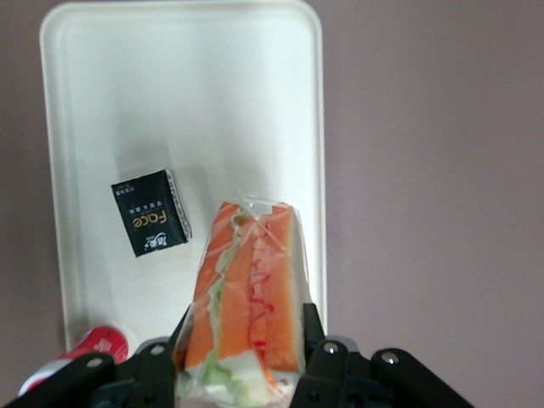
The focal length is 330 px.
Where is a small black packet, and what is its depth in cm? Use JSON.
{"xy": [152, 213], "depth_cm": 30.6}
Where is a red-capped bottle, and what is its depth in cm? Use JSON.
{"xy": [99, 344], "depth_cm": 31.4}
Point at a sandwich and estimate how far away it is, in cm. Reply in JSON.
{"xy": [249, 290], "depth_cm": 12.7}
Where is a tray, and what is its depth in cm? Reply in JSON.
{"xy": [188, 102], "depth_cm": 32.3}
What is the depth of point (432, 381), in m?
0.089
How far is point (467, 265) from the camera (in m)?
0.345
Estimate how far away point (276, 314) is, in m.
0.116
